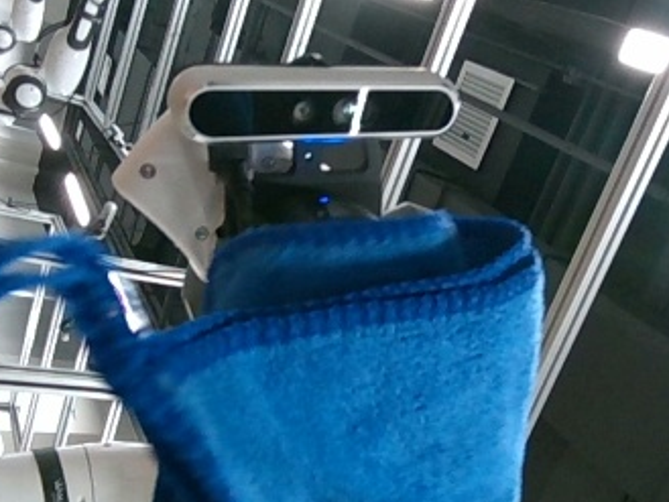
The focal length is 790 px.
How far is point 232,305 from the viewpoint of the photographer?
0.165m

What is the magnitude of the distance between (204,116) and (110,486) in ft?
1.874

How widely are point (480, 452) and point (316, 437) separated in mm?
38

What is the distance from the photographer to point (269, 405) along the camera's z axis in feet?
0.487

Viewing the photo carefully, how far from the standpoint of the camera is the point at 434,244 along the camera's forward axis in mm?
179

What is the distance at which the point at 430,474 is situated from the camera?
0.526 feet

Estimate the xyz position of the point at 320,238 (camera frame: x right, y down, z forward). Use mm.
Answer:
(-3, -2, 174)

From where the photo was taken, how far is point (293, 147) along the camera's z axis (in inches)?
13.97

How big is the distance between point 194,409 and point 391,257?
0.191 ft

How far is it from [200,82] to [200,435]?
0.718ft

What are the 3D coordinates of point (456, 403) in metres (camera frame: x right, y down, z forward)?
(0.026, 0.032, 0.164)

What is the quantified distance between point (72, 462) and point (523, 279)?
72.2 cm

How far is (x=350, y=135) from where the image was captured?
350mm

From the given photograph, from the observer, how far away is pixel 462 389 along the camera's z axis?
0.539 ft

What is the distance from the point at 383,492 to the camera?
0.156 m

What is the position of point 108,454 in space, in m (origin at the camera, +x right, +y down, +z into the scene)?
(-0.226, 0.207, 0.825)

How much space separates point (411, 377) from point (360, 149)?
0.700 ft

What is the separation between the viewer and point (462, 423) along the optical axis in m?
0.164
